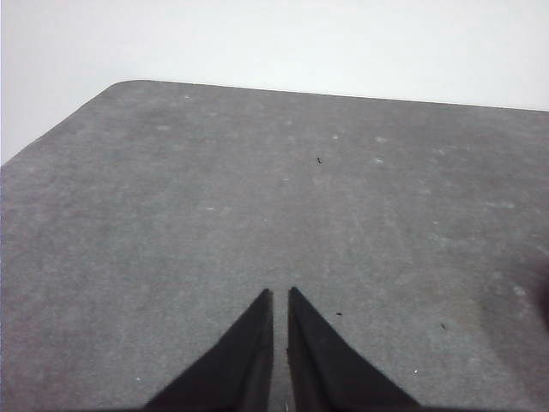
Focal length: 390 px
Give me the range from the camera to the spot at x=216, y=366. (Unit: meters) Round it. Estimated at 0.08 meters.
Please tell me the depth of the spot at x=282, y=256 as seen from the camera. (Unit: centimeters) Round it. Somewhere near 33 centimeters.
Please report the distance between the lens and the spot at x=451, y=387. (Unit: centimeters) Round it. The camera is 24 centimeters from the spot at x=451, y=387.
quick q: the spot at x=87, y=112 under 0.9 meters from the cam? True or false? true
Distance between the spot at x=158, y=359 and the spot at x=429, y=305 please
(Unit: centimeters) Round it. They're about 19 centimeters apart.
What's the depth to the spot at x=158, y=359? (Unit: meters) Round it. Roughly 0.24 meters from the viewpoint.
